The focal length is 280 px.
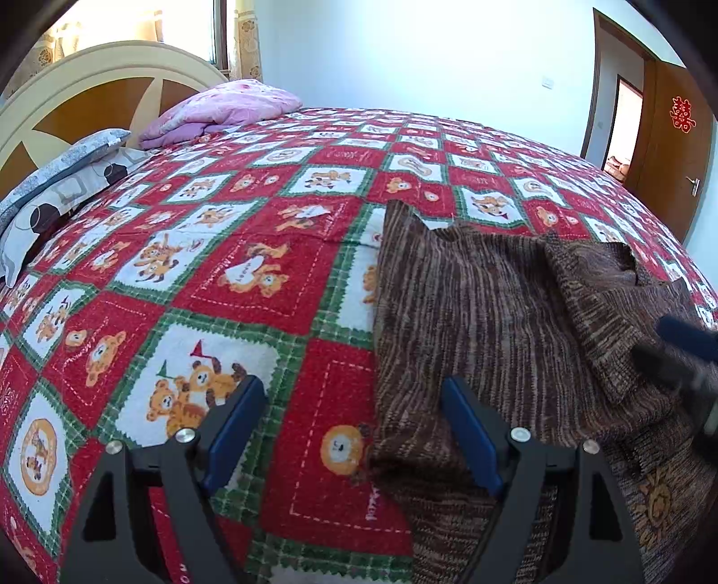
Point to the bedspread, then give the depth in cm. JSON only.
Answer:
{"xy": [251, 251], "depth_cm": 18.5}

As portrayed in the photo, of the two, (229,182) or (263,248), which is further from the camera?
(229,182)

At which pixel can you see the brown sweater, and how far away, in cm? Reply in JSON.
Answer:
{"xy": [502, 324], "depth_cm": 13.5}

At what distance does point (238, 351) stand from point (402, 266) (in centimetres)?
9.9

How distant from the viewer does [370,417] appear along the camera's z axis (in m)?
0.106

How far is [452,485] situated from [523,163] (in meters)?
0.595

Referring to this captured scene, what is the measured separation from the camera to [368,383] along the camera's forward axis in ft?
0.383

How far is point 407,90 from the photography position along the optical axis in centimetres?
144.7

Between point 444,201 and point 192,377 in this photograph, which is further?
point 444,201

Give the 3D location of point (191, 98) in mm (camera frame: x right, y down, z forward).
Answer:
(-610, -796, 688)

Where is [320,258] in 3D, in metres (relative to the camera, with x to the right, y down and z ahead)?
(-0.020, -0.031, 0.179)

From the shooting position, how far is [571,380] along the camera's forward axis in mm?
101

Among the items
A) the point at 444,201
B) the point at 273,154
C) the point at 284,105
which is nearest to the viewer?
the point at 444,201

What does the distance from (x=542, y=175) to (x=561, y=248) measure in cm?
32.4

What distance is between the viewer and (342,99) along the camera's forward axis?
1.561m

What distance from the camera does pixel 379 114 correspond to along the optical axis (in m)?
0.810

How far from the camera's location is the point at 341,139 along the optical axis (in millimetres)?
435

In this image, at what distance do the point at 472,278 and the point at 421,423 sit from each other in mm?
103

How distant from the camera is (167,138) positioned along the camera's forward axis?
669 millimetres
